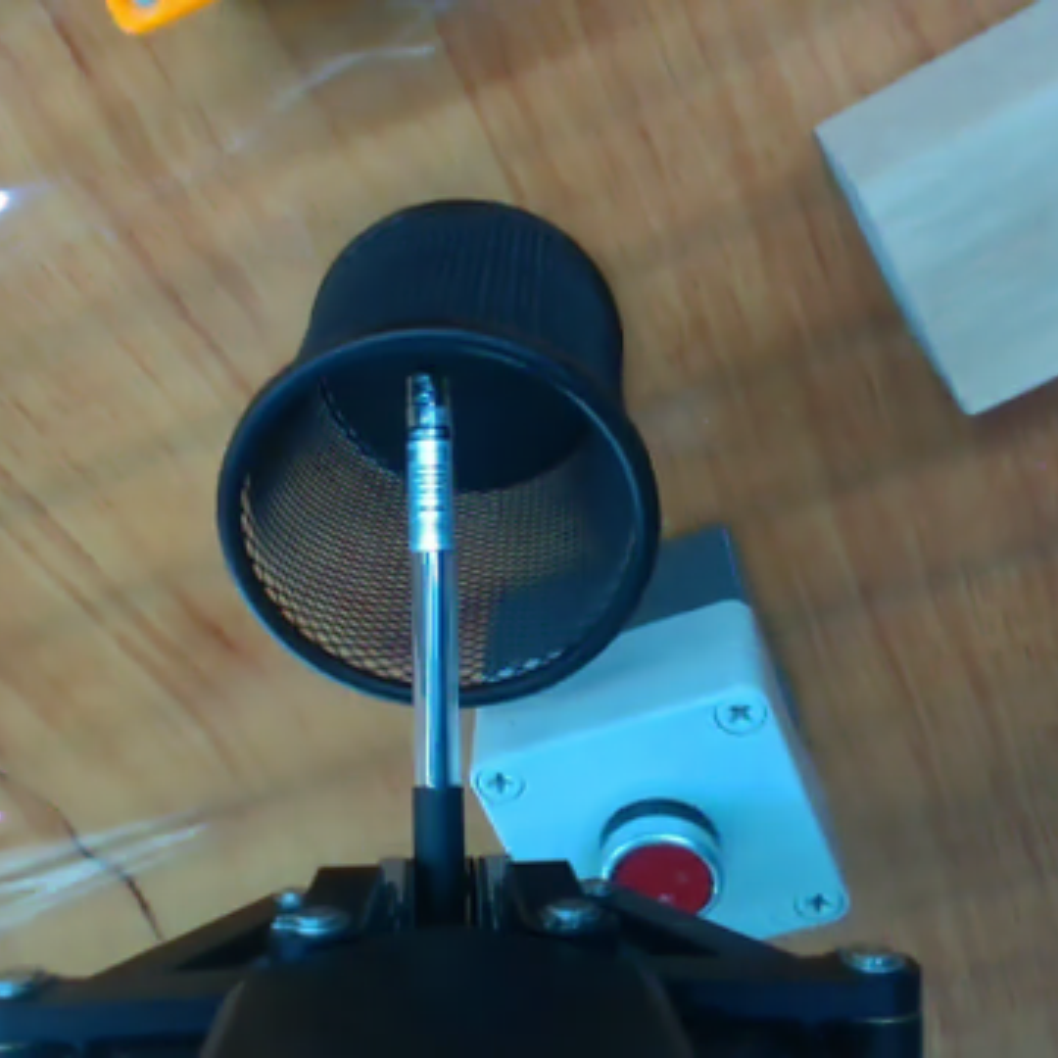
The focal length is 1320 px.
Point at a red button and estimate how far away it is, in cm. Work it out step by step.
Position in the image: (665, 871)
Edges: (625, 856), (713, 890)
Size in the image = sqrt((713 - 625)^2 + (890 - 856)^2) = 94 px
Physical size: about 2.2 cm
Distance = focal length * physical size / size in the image = 1320 * 2.2 / 94 = 30.9 cm
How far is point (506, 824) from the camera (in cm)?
32.1
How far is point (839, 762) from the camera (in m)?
0.407
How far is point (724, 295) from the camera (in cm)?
33.8
